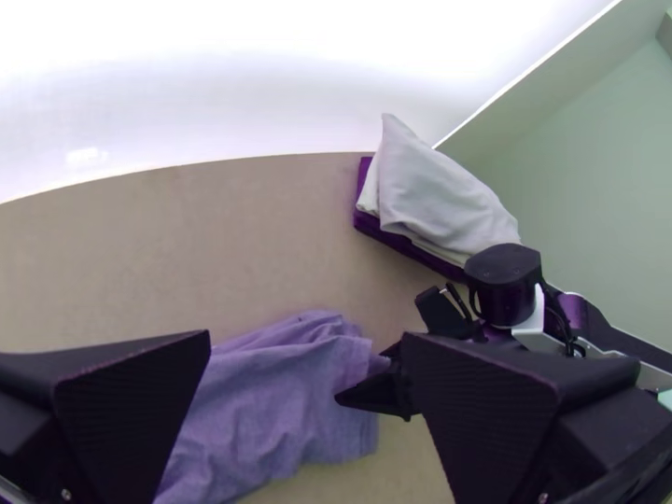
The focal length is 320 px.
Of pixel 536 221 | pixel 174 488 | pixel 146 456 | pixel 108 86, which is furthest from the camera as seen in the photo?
pixel 536 221

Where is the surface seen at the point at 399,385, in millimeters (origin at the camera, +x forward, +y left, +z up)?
(268, -58, -118)

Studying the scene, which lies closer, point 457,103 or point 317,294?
point 317,294

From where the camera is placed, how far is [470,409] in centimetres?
6.7

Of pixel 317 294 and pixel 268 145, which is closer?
pixel 317 294

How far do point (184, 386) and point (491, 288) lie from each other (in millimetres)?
232

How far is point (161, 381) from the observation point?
69 millimetres

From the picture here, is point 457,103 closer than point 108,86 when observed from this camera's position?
No

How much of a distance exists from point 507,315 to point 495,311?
0.012 m

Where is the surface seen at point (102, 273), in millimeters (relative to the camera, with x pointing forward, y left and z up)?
(264, 235, -21)

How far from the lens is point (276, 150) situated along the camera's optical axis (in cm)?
50.0

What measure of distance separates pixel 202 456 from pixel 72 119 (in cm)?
37.8

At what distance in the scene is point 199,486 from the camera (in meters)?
0.221

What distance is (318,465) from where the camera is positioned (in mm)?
310

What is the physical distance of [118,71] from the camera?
23.6 cm

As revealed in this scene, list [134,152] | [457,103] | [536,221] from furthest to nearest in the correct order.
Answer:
[536,221] > [457,103] > [134,152]

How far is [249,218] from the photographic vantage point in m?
0.395

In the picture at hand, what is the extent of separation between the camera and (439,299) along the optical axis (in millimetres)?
296

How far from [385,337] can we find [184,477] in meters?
0.316

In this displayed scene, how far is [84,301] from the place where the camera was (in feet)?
0.794

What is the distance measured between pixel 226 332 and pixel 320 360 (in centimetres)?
10.4

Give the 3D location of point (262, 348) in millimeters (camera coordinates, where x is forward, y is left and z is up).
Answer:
(297, 70, -94)

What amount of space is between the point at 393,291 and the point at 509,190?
5.255ft
